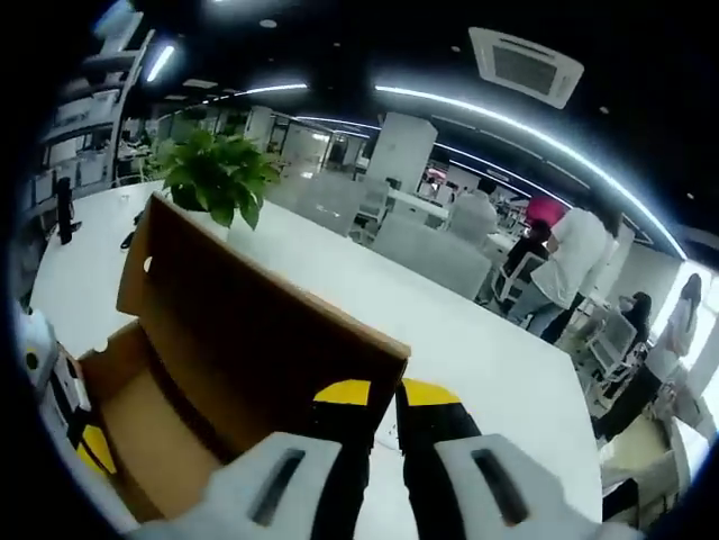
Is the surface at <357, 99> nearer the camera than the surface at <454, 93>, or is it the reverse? The surface at <454, 93>
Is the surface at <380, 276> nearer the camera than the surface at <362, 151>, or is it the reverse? The surface at <380, 276>
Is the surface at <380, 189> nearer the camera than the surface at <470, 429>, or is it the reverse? The surface at <470, 429>
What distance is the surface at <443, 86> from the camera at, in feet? Roughly 8.2 ft
